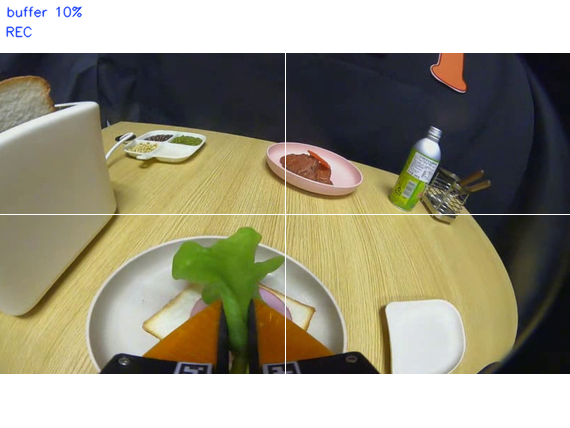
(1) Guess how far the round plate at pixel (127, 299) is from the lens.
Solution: The camera is 142mm from the round plate at pixel (127, 299).
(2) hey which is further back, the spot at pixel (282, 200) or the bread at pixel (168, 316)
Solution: The more distant is the spot at pixel (282, 200).
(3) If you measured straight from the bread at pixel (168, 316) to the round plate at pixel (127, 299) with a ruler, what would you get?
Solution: approx 43mm
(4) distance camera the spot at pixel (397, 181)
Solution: Somewhere near 454mm.
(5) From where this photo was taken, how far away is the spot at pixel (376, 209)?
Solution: It's about 427mm away.
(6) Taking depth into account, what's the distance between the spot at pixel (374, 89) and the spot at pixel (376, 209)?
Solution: I'd say 435mm.
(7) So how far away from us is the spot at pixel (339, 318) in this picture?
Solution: The spot at pixel (339, 318) sits about 172mm away.
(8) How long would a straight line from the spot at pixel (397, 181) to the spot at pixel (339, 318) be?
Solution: That's roughly 387mm.
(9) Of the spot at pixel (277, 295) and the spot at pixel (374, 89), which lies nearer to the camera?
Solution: The spot at pixel (277, 295) is nearer.
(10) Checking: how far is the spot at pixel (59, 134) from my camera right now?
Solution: It's roughly 104mm from the lens.
